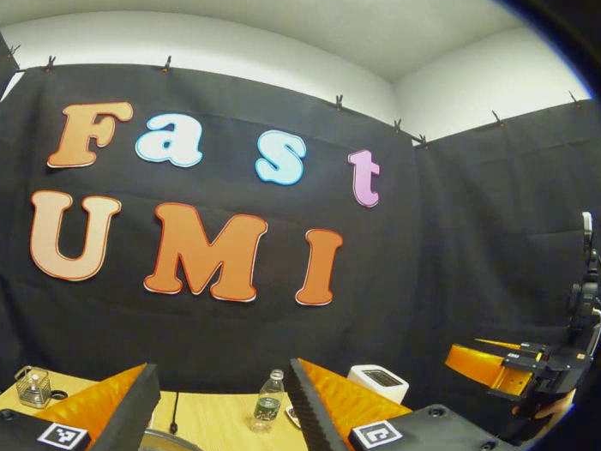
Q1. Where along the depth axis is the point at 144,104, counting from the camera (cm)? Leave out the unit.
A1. 78.3

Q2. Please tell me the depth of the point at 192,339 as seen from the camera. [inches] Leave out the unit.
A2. 30.0

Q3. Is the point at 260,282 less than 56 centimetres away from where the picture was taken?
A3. No

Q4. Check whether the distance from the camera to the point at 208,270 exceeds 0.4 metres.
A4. Yes

